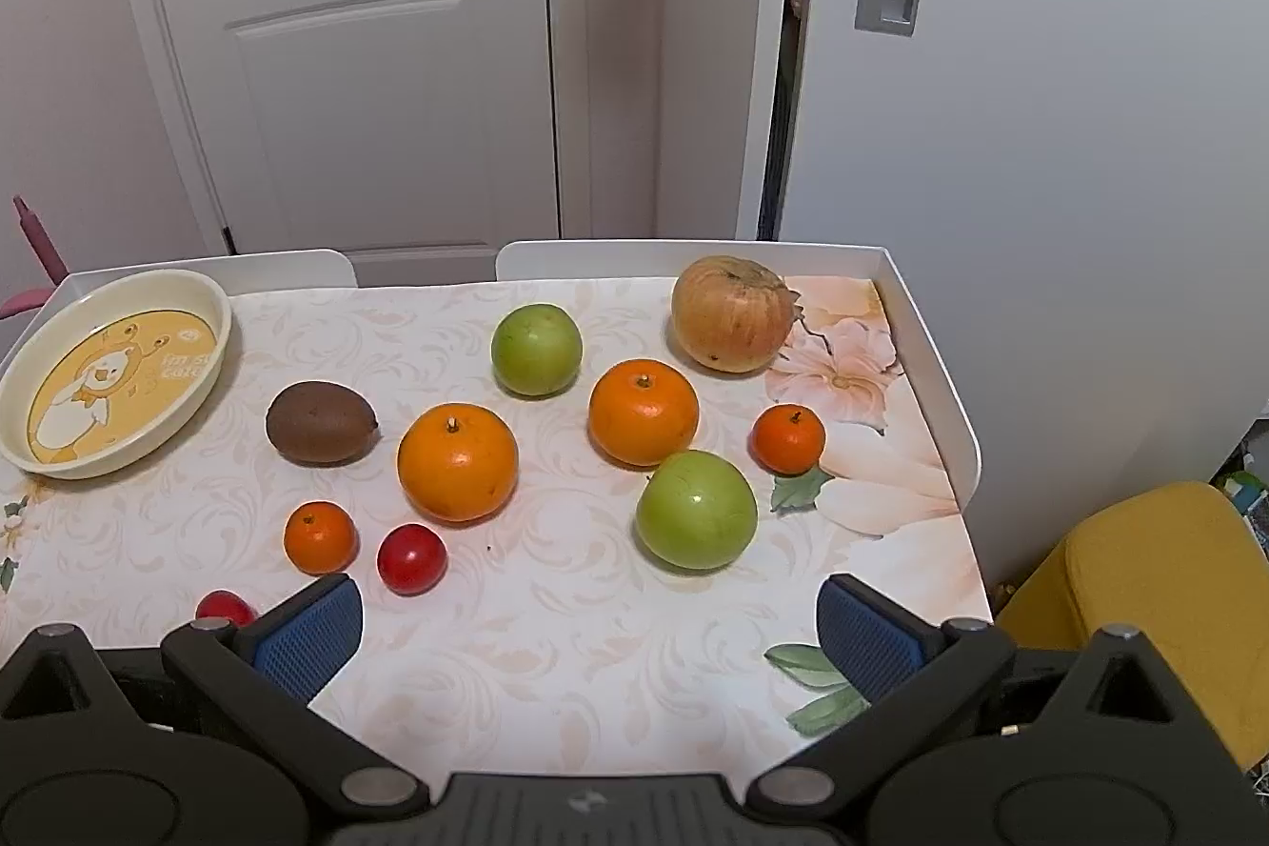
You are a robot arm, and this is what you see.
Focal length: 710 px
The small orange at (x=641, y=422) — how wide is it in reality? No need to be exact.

Somewhere near 6 cm.

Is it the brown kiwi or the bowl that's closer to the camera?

The brown kiwi is nearer the lens.

